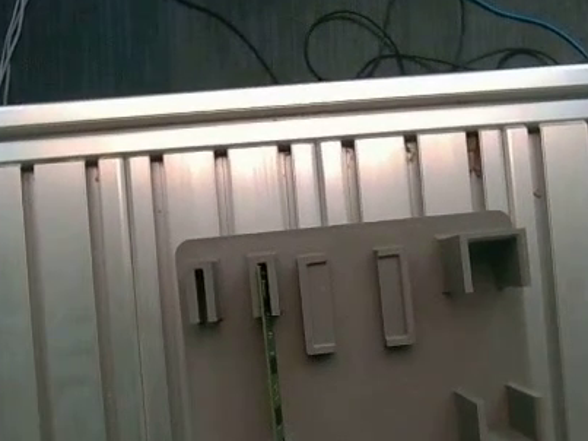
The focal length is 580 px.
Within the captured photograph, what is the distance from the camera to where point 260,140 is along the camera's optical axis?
1.200ft

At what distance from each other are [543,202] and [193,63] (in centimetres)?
99.6

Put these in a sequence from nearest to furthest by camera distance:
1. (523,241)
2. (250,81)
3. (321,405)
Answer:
1. (523,241)
2. (321,405)
3. (250,81)

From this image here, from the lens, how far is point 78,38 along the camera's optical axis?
1241mm

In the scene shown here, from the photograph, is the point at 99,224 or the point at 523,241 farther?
the point at 99,224

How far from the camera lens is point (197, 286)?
332 mm

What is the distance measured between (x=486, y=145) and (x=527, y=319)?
0.113 m

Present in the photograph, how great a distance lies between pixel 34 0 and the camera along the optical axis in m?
1.249

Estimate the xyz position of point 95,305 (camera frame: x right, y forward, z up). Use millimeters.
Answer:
(-122, 353, -53)

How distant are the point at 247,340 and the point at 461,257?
0.134 m

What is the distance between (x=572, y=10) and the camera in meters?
1.287

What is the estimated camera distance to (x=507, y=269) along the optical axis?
33.6 centimetres

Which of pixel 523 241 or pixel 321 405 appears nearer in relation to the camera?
pixel 523 241

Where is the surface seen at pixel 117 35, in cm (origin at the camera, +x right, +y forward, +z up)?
(-36.9, 124.2, 38.5)

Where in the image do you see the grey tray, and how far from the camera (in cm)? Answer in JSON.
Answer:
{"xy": [346, 403], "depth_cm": 34.3}

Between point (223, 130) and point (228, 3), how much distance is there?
3.210ft

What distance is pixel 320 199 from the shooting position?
365 millimetres

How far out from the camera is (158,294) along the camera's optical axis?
0.355m
